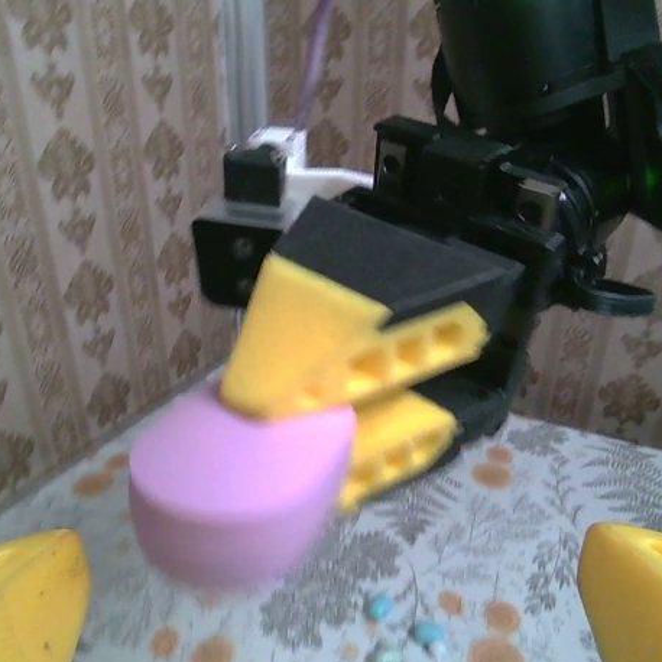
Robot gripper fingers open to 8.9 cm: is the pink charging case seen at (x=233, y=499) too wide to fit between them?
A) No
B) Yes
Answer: A) No
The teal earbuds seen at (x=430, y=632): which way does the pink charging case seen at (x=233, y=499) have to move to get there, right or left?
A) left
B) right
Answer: B) right
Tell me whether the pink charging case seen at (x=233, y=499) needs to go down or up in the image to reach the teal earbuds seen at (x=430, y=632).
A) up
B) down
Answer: B) down
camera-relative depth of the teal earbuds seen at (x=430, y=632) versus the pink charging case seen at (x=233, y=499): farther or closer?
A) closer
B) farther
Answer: B) farther
